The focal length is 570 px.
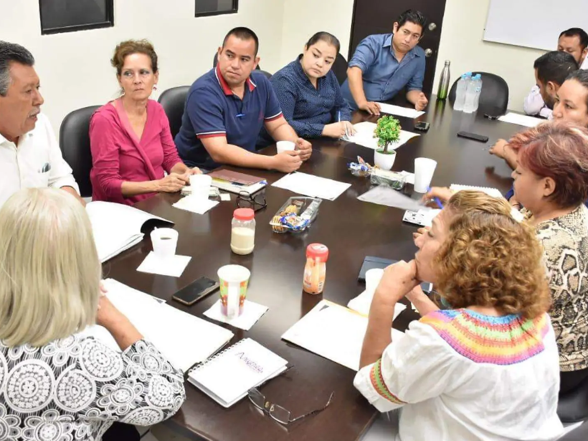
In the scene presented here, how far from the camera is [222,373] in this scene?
4.38ft

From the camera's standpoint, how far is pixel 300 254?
1919 mm

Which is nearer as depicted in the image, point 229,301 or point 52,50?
point 229,301

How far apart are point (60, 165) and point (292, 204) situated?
99 cm

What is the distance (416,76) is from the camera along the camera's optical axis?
4460 millimetres

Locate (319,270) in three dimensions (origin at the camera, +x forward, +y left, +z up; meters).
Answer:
(1.66, -0.07, -0.15)

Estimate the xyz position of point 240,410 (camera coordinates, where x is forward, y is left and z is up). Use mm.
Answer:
(1249, 118, -419)

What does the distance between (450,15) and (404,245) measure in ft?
13.2

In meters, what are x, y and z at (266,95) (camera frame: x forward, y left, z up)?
(3.17, 0.15, 0.70)

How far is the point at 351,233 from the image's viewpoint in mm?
2109

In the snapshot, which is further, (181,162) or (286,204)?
(181,162)

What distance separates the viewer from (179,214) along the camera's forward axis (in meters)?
2.15

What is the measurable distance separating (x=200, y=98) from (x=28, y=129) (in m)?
0.96

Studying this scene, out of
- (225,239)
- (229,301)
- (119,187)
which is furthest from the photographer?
(119,187)

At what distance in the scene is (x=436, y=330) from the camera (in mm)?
1172

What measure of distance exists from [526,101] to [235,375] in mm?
3890

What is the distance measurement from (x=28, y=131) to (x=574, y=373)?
2047mm

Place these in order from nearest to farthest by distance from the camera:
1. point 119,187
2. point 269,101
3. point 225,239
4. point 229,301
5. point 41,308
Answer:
point 41,308, point 229,301, point 225,239, point 119,187, point 269,101

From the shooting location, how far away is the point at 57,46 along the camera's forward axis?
3.54 m

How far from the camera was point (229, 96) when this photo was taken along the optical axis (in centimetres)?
295

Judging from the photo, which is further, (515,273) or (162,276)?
(162,276)

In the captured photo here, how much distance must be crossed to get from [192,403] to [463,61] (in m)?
4.95

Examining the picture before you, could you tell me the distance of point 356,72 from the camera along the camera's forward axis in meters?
4.16
